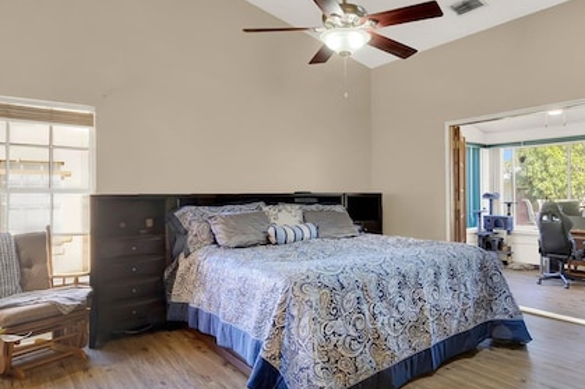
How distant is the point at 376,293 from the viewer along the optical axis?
2.45 metres

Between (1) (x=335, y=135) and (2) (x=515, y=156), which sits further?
(2) (x=515, y=156)

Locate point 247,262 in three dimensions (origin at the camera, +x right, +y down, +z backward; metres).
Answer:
(-0.29, 0.46, -2.94)

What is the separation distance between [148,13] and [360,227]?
3176 mm

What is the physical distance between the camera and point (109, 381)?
2965mm

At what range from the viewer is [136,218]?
4.00 metres

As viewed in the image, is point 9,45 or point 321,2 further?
point 9,45

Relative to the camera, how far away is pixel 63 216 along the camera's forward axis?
4051mm

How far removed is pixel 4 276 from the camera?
344cm

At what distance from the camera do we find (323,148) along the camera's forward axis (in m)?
5.18

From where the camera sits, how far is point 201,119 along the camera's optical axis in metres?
4.38

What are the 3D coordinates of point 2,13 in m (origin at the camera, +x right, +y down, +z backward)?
(-2.23, -1.42, -3.55)

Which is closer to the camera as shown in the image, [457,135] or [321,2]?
[321,2]

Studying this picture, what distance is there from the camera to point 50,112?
388cm

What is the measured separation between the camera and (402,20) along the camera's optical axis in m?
2.33

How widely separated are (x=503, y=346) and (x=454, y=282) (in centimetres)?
82

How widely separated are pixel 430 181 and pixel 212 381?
10.5 ft

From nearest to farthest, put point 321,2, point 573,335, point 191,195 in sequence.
1. point 321,2
2. point 573,335
3. point 191,195

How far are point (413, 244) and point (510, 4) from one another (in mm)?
2458

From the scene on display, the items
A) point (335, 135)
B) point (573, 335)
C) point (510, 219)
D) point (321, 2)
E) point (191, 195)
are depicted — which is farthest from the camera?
point (510, 219)

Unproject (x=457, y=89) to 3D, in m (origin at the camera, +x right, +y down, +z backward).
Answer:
(1.86, -1.18, -4.48)

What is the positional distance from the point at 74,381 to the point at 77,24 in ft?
9.29

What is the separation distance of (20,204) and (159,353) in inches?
69.2
